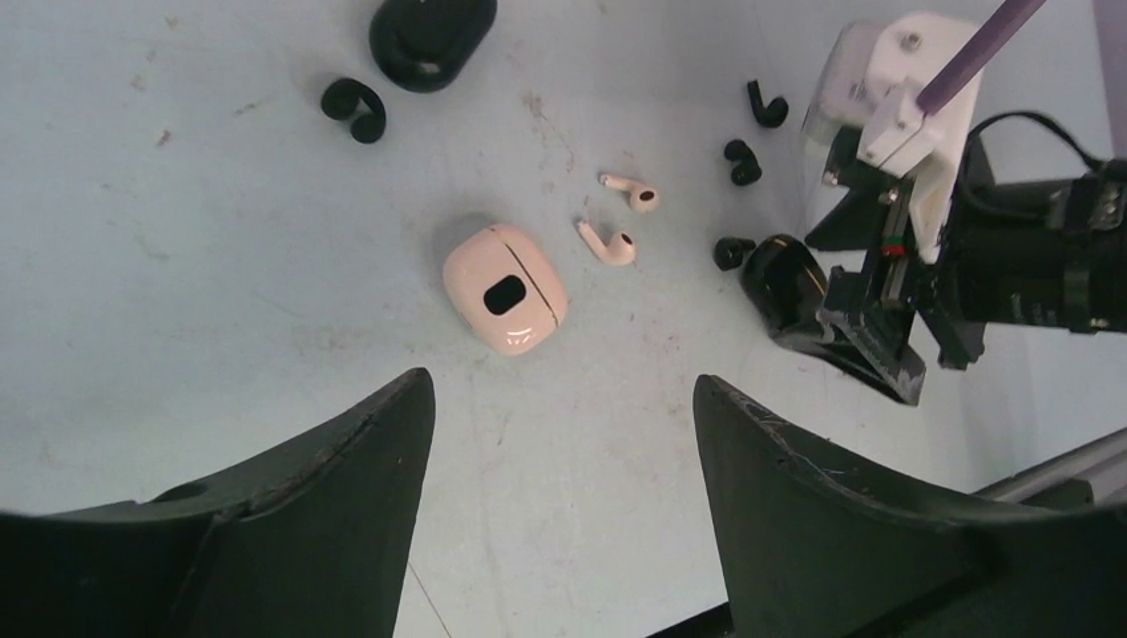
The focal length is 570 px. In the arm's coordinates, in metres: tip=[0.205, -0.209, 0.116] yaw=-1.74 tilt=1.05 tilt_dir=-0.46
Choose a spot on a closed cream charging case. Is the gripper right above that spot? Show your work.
Closed cream charging case: at (505, 287)
Going straight down, the gripper lands at: (448, 383)
Error right in the image ≈ 0.017 m
Error up in the image ≈ 0.039 m
Image right, in the arm's axes = (cos(yaw), sin(yaw)) = (cos(-1.74), sin(-1.74)) = (-0.168, -0.986)
Image up, in the arm's axes = (-sin(yaw), cos(yaw)) = (0.986, -0.168)
Move = error right * image right + error up * image up = 0.017 * (-0.168, -0.986) + 0.039 * (0.986, -0.168) = (0.036, -0.023) m
Target = tip + move = (0.205, -0.209) + (0.036, -0.023) = (0.241, -0.232) m
Length of the move = sqrt(0.036^2 + (-0.023)^2) = 0.043 m
Lined up (within 0.02 m)? 0.043 >= 0.02, so no
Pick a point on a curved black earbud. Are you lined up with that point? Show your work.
Curved black earbud: at (343, 96)
Going straight down, the gripper lands at: (448, 383)
Error right in the image ≈ -0.048 m
Error up in the image ≈ 0.114 m
Image right, in the arm's axes = (cos(yaw), sin(yaw)) = (cos(-1.74), sin(-1.74)) = (-0.168, -0.986)
Image up, in the arm's axes = (-sin(yaw), cos(yaw)) = (0.986, -0.168)
Move = error right * image right + error up * image up = -0.048 * (-0.168, -0.986) + 0.114 * (0.986, -0.168) = (0.120, 0.028) m
Target = tip + move = (0.205, -0.209) + (0.120, 0.028) = (0.325, -0.181) m
Length of the move = sqrt(0.120^2 + 0.028^2) = 0.123 m
Lined up (within 0.02 m)? 0.123 >= 0.02, so no
